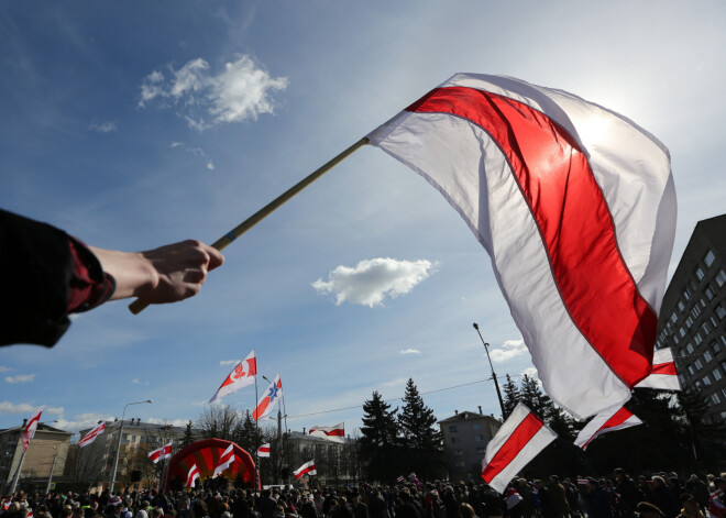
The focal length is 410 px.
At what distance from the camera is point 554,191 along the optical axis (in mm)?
4359

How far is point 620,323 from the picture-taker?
3.75 m

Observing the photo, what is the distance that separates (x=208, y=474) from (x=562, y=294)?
26.1 m

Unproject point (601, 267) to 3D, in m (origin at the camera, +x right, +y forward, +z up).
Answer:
(2.30, 3.96, -0.08)

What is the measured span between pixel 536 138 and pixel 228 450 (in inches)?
847

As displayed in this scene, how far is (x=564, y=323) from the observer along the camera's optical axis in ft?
13.0

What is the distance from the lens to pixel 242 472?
23344 millimetres

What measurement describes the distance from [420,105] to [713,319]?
226 ft

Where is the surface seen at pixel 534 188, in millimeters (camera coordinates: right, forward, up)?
(1844, 4422, 759)

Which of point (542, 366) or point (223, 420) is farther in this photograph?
point (223, 420)

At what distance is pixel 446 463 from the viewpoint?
52969mm

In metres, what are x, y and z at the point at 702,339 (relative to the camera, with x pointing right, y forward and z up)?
(50.15, 60.62, -11.87)

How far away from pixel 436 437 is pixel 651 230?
56.0m

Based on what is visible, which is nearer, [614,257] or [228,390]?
[614,257]

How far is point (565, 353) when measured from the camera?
3.85 m

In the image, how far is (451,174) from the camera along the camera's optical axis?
15.7 ft

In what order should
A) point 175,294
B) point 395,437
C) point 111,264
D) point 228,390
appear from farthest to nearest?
point 395,437, point 228,390, point 175,294, point 111,264

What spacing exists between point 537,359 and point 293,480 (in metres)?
73.3

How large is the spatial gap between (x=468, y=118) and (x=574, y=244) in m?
1.92

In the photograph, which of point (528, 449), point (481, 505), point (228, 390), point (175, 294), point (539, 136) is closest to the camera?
point (175, 294)

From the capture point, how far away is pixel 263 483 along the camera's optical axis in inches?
2069

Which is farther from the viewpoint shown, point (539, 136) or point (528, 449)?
point (528, 449)

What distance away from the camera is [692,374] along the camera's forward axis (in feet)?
225
